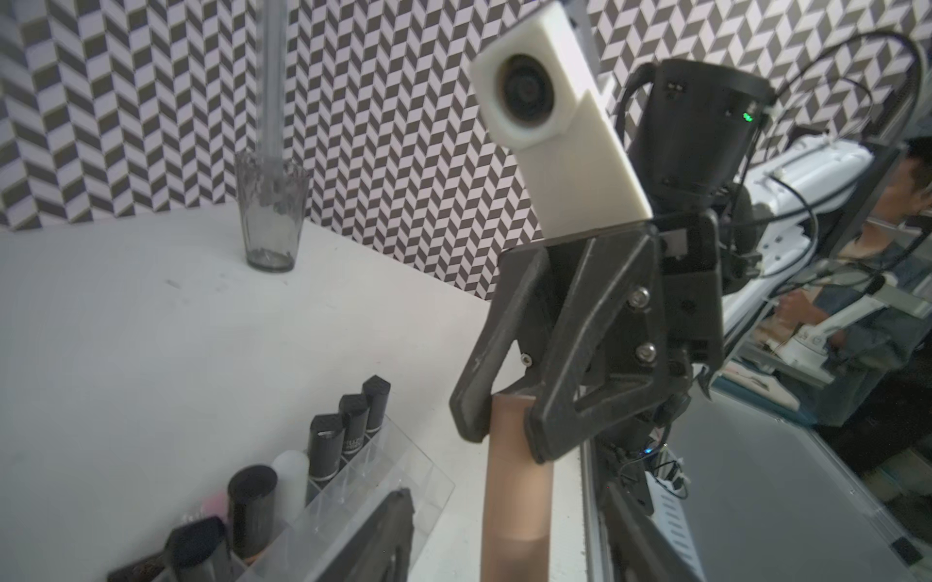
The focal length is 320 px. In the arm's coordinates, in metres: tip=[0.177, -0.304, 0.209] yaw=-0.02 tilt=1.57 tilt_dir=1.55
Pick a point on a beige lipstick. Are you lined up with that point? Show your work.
Beige lipstick: at (515, 483)
Going straight down, the gripper lands at: (495, 497)
Offset right in the image ~ 0.005 m
Offset up in the image ~ 0.001 m
Image right, in the arm's axes = (cos(yaw), sin(yaw)) = (cos(-0.02), sin(-0.02)) = (1.000, -0.020)
Image up, in the arm's axes = (-sin(yaw), cos(yaw)) = (0.020, 1.000)
Move = offset right * image right + offset up * image up = 0.005 * (1.000, -0.020) + 0.001 * (0.020, 1.000) = (0.005, 0.001) m
New position = tip + move = (0.177, -0.304) + (0.005, 0.001) = (0.182, -0.303) m
Distance to move = sqrt(0.005**2 + 0.001**2) = 0.005 m
Lined up (within 0.02 m)? 0.005 < 0.02, so yes
